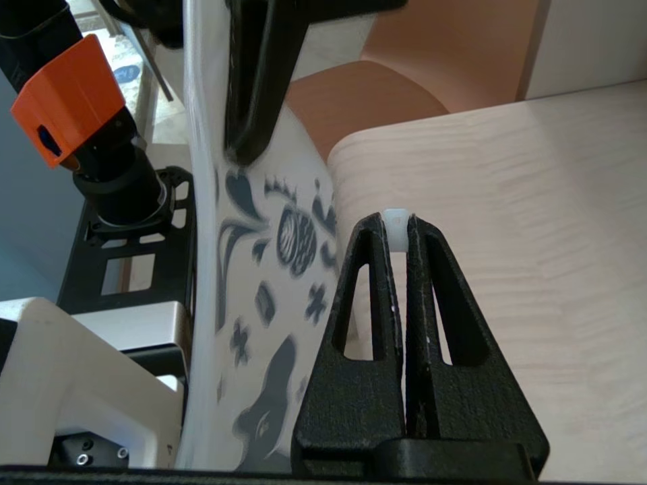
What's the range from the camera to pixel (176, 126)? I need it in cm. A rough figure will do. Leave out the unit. 189
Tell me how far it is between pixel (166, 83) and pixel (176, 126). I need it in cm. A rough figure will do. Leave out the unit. 35
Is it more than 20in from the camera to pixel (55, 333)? no
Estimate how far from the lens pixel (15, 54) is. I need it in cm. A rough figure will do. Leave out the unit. 41
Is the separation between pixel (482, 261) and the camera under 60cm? yes
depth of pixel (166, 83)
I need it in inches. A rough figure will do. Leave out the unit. 82
